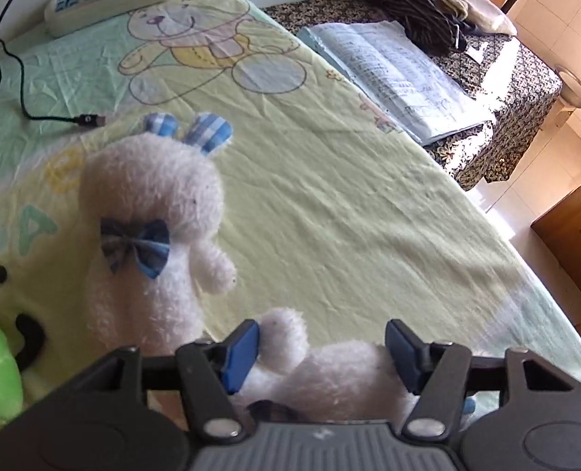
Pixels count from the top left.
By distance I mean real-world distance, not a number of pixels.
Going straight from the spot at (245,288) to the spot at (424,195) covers 15 centimeters.
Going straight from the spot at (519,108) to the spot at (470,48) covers 19 centimeters.
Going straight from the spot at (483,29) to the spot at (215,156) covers 86 centimeters.
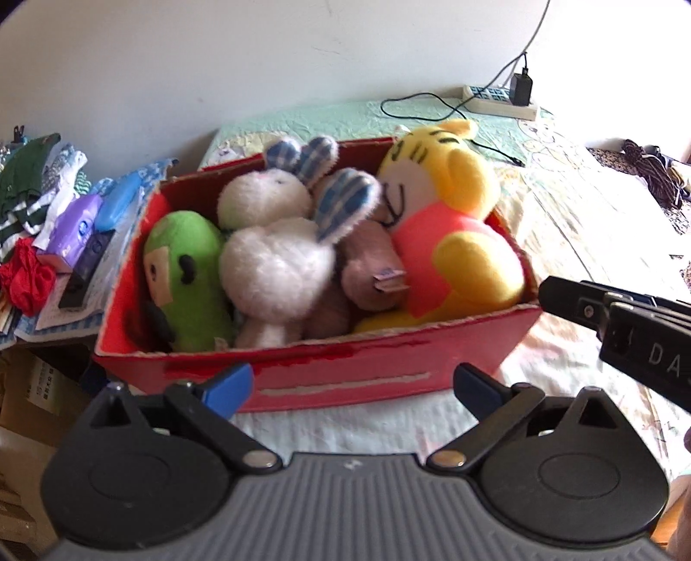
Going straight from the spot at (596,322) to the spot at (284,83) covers 69 centimeters.
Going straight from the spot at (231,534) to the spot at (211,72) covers 73 centimeters.
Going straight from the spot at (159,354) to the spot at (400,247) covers 17 centimeters.
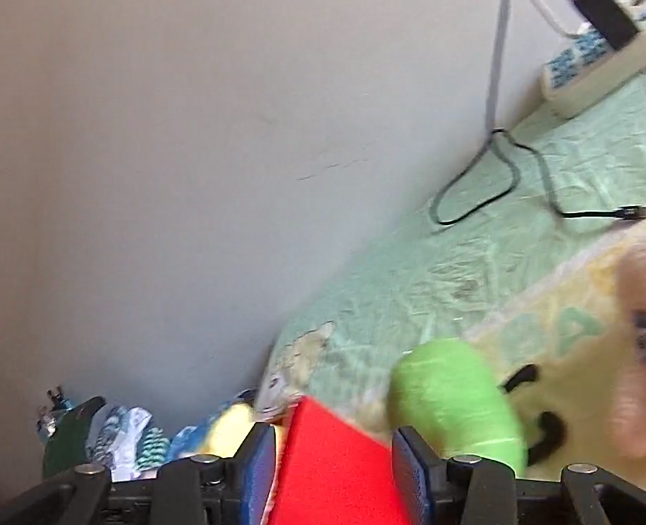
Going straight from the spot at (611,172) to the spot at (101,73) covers 62 centimeters.
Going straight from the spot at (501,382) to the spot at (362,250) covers 41 centimeters.
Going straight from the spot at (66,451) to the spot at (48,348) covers 27 centimeters.
